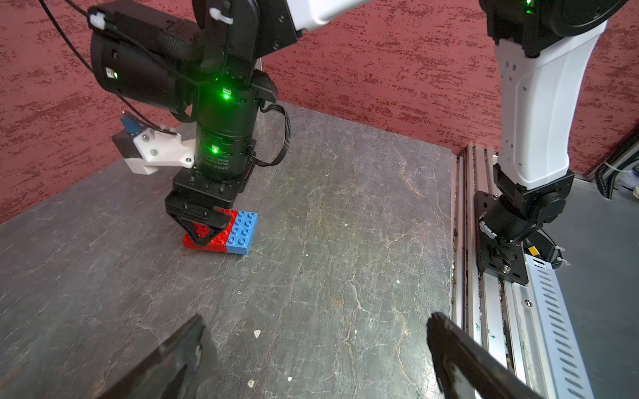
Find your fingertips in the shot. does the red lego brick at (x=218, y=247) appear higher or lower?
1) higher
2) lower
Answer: 1
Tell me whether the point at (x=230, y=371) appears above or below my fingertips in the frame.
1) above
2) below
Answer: 2
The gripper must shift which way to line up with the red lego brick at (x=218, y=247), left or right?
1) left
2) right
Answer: 1
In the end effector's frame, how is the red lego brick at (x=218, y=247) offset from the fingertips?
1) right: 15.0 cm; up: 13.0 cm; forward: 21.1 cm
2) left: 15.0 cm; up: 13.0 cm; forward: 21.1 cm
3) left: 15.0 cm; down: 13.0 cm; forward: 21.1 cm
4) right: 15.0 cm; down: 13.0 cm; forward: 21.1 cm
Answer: 3
